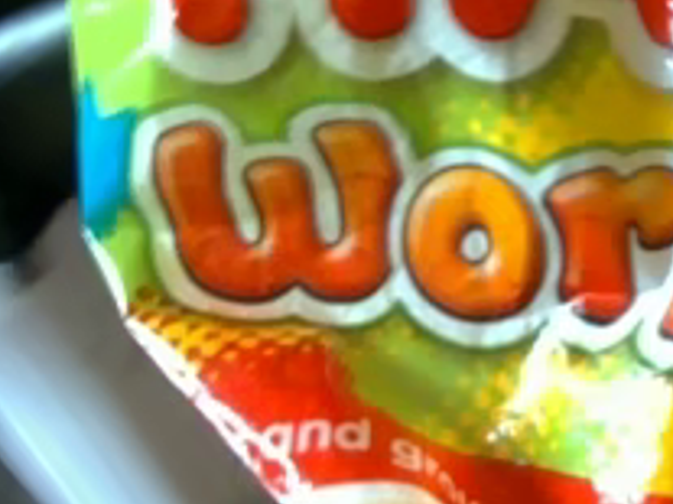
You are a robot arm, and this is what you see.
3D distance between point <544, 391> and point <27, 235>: 28.0 cm
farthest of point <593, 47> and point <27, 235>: point <27, 235>
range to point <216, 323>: 9.1 cm
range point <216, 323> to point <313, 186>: 1.4 cm
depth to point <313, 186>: 8.8 cm
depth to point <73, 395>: 36.7 cm
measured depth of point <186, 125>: 8.8 cm
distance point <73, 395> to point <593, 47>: 31.0 cm
